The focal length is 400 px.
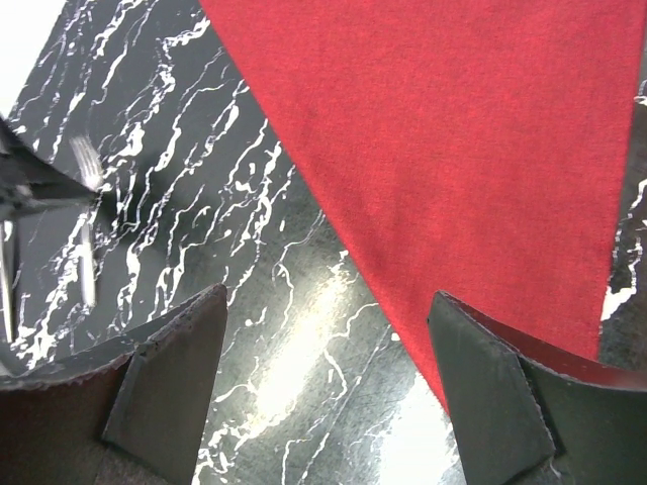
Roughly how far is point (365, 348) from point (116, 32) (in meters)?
0.486

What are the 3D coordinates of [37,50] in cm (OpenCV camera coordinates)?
(-39.7, -27.0, 53.7)

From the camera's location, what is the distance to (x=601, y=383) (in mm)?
62

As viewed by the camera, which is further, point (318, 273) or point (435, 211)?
point (318, 273)

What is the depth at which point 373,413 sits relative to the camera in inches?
12.50

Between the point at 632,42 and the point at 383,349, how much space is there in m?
0.296

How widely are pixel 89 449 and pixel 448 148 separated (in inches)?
12.39

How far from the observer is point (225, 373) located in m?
0.368

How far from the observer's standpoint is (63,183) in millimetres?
415

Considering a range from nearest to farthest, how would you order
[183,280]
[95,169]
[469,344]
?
[469,344], [183,280], [95,169]

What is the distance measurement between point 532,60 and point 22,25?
0.661m

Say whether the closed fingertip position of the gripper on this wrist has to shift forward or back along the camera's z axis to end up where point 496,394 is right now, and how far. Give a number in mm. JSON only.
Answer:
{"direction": "back", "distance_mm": 61}

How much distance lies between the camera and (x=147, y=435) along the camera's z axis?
0.086 meters

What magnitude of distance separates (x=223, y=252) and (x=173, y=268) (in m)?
0.062

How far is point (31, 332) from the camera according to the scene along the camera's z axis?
464 millimetres

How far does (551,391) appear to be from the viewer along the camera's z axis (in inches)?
2.60

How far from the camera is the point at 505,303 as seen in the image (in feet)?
0.956

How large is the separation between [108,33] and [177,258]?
1.044ft

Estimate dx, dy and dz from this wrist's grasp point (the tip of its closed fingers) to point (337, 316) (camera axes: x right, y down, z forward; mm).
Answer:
(10, 41, 190)

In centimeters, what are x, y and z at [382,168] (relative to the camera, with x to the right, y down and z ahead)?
(4.7, -6.7, 34.0)

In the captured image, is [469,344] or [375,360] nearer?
[469,344]

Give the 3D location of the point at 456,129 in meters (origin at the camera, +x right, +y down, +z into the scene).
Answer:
(0.106, -0.096, 0.324)

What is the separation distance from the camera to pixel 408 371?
31.3 centimetres

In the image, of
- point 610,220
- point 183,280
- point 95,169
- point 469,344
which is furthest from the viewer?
point 95,169

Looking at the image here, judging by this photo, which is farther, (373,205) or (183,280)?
(183,280)

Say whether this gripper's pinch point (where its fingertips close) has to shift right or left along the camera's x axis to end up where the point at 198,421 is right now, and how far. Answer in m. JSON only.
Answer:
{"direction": "left", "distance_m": 0.038}

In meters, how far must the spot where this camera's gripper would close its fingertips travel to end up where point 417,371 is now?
0.194
